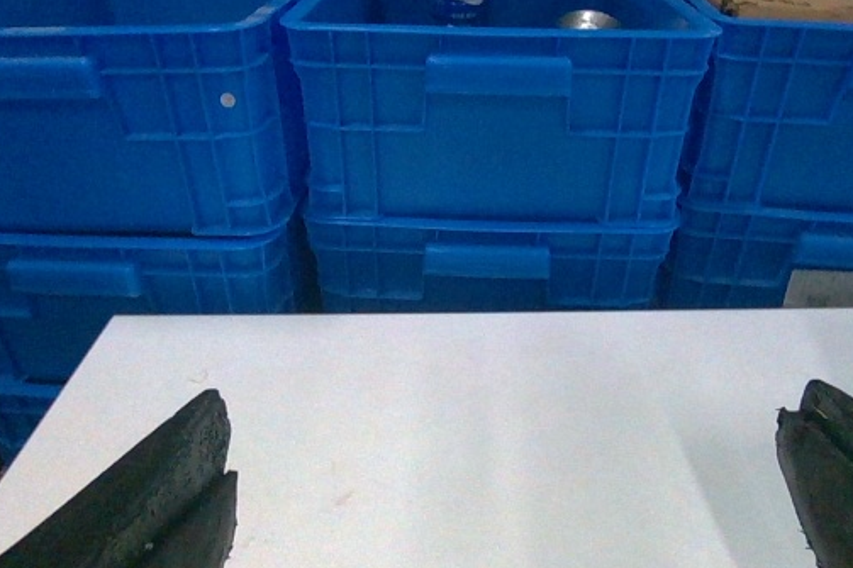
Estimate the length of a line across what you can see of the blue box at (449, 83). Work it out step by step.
Physical size: about 28.9 cm
Edges: (302, 83), (696, 83)
Size in the image = 696 - 302 = 394 px
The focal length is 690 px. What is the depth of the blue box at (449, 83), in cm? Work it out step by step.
Depth = focal length * physical size / size in the image = 690 * 28.9 / 394 = 50.6 cm
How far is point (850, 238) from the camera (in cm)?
58.9
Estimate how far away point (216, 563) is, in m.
0.10
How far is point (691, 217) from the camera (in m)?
0.60
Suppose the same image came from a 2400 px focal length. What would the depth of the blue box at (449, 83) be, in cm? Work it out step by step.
Depth = focal length * physical size / size in the image = 2400 * 28.9 / 394 = 176.0 cm
